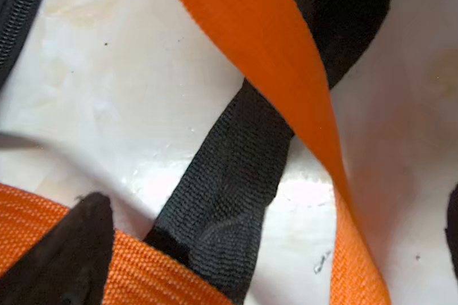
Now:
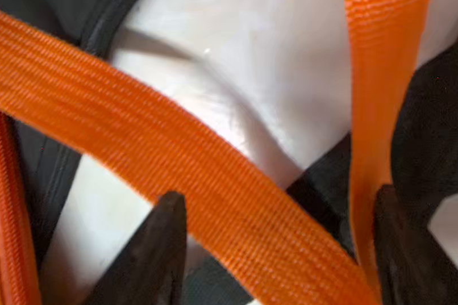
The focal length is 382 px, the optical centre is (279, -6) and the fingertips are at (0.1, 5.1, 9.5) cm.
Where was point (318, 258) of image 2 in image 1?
[166, 287]
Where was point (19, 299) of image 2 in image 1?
out of view
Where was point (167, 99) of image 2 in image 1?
[8, 188]
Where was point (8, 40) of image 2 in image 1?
out of view
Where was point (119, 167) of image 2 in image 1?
out of view
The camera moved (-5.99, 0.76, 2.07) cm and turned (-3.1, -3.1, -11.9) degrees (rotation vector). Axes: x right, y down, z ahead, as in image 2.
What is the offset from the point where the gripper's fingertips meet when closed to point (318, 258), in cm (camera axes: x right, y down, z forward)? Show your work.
Same point in image 1: (166, 287)
Lens distortion: small
Corrected for the turn = (166, 287) rotated by (3.1, 3.1, 11.9) degrees = (139, 225)
Shift in x = 139 - 318 = -179 px
Pixels from centre = 139 - 279 = -140 px
Depth = (focal length * move right - pixels from centre * move ahead) / shift = (382 * (-5.99) - (-140) * 2.07) / (-179) = (-2288.18 - (-289.8)) / (-179) = -1998.38 / (-179) = 11.2 cm
Right of the camera ≈ 1.1 cm
Down from the camera ≈ 7.2 cm
From the fingertips = (right, down, depth) - fingertips = (1.1, 7.2, 11.2) - (0.1, 5.1, 9.5) = (1.0, 2.1, 1.7) cm
Between the fingers? no
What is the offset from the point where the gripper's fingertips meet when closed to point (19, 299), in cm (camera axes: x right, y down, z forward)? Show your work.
Same point in image 1: out of view, so can't triangulate
Estimated depth ≈ 13.7 cm
Right of the camera ≈ -9.4 cm
Down from the camera ≈ 10.2 cm
From the fingertips = (right, down, depth) - fingertips = (-9.4, 10.2, 13.7) - (0.1, 5.1, 9.5) = (-9.5, 5.1, 4.2) cm
Between the fingers? no
